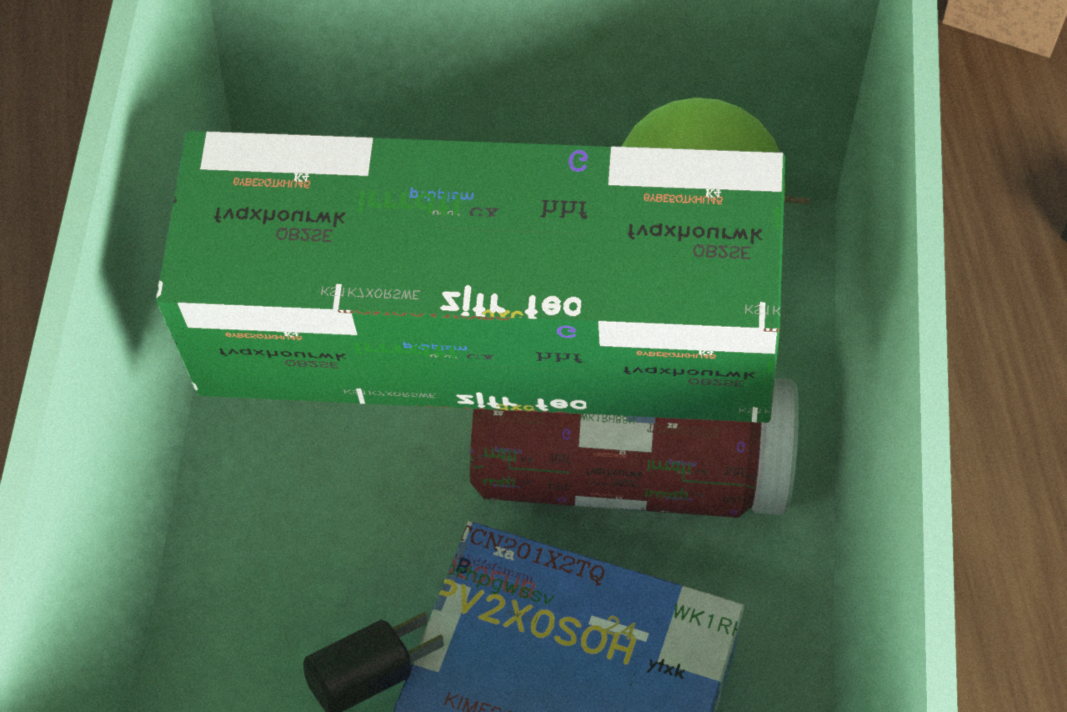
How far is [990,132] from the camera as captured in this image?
105.1 cm

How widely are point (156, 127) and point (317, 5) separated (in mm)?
120

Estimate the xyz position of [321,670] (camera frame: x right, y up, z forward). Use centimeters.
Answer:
(-8.0, -11.8, 82.6)

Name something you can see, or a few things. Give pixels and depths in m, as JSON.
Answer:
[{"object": "plug", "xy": [364, 664], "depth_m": 0.828}]

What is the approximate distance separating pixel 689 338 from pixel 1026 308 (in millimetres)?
311

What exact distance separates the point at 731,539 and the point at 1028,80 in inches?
11.73

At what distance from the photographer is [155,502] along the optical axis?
35.40 inches

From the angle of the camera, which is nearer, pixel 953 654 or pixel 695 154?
pixel 953 654

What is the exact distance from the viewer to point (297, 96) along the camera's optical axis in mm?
990

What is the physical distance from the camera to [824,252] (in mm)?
1010

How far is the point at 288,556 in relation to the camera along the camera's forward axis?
3.029 feet

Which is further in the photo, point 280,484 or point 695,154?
point 280,484

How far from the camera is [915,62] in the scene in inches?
31.10

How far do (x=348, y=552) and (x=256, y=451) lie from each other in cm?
6.4

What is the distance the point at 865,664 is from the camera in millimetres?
803

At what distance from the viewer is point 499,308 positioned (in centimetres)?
73.8

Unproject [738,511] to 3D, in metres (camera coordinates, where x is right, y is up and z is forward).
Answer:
(0.085, -0.064, 0.905)

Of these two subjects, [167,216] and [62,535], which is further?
[167,216]
